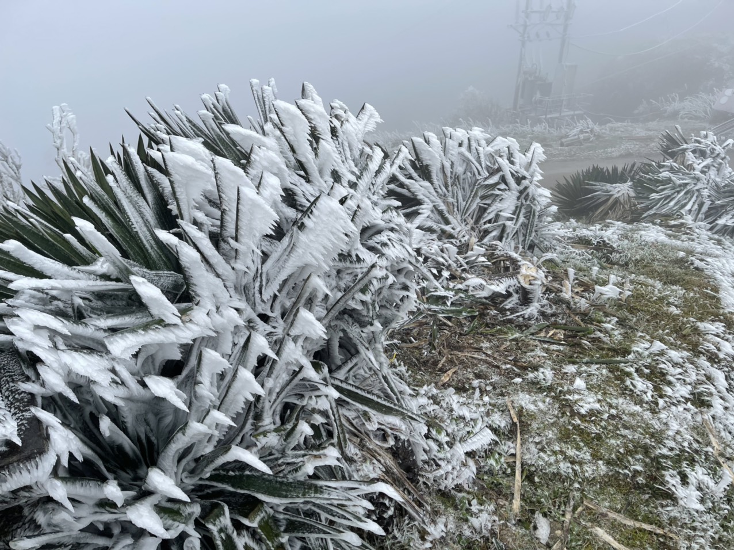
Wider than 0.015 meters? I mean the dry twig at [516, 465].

yes

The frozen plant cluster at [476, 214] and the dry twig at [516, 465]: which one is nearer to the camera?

The dry twig, I think.

